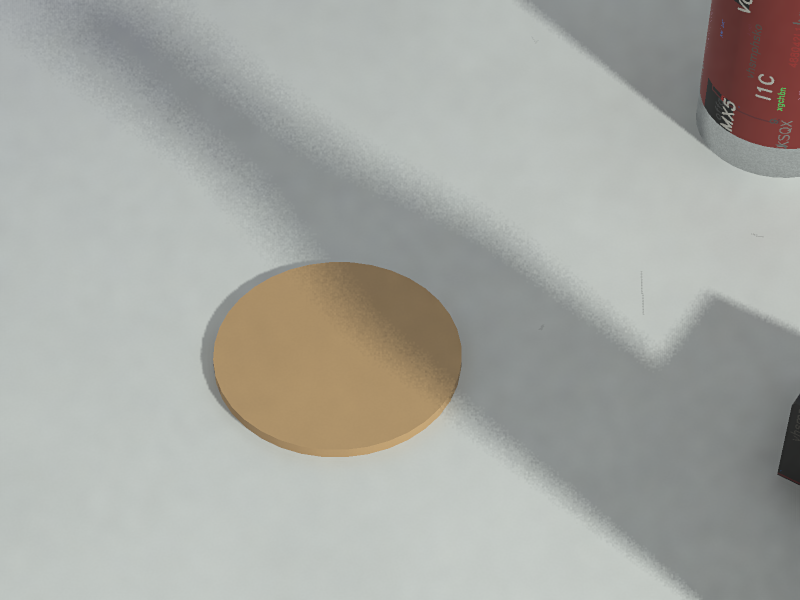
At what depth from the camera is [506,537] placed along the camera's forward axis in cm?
71.3

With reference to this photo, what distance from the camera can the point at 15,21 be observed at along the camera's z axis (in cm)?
88.3

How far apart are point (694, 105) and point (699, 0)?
63mm

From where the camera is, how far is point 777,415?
0.747 m

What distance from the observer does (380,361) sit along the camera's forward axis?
0.758m

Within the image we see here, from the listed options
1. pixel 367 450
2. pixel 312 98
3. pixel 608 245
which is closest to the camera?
pixel 367 450

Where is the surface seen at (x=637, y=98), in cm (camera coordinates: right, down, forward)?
(9.2, -7.8, 85.3)

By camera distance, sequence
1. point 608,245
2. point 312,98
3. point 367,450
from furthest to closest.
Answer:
point 312,98
point 608,245
point 367,450

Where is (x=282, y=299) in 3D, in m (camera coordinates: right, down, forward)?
(-0.041, 0.000, 0.777)

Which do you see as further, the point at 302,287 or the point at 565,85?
the point at 565,85

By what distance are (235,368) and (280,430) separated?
3.2 centimetres

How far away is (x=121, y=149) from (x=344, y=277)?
110 mm

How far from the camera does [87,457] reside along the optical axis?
0.734 metres

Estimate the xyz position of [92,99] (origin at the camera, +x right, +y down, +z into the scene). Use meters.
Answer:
(-0.119, -0.077, 0.852)

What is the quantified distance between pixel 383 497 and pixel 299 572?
40 mm

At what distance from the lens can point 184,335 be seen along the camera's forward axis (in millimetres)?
771

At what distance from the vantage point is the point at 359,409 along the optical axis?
2.438 feet

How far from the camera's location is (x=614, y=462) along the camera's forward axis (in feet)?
2.406

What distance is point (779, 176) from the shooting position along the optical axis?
0.824m

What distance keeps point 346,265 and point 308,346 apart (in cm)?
4.0

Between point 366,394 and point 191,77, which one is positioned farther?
point 191,77

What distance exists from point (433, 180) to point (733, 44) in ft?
0.398
